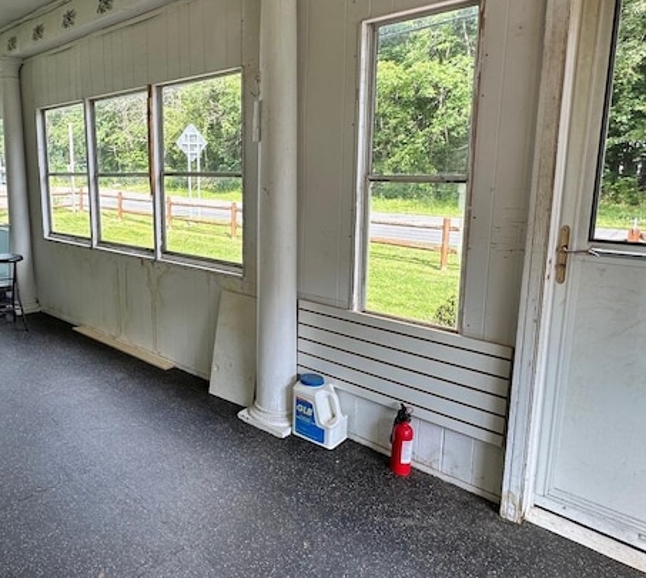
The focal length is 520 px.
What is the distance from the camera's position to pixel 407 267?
8.39ft

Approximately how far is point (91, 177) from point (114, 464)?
105 inches

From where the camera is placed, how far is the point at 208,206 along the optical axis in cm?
343

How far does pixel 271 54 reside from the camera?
8.37 feet

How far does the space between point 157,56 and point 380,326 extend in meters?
2.39

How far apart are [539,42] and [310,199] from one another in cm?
121

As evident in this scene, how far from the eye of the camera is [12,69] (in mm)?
4619

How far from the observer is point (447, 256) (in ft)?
7.90

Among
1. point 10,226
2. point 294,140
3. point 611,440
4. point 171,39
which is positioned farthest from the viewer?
point 10,226

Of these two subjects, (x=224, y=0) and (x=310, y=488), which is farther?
(x=224, y=0)

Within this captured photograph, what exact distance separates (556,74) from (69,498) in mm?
2582

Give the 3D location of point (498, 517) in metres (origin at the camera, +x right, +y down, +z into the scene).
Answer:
(0.72, 0.94, 2.26)

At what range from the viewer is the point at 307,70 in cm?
261

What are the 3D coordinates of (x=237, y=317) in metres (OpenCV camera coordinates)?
(-0.54, 0.18, 3.23)

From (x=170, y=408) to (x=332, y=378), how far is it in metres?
1.05

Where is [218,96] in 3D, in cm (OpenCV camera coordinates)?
(-66, -121, 321)

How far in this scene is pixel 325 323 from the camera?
2.80 m

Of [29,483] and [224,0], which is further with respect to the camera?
[224,0]

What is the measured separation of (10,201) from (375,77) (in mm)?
4039

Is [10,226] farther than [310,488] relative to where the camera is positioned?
Yes

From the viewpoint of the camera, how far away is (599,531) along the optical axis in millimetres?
2191

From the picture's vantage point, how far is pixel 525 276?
2107 millimetres

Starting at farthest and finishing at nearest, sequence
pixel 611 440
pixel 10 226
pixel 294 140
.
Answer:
pixel 10 226, pixel 294 140, pixel 611 440
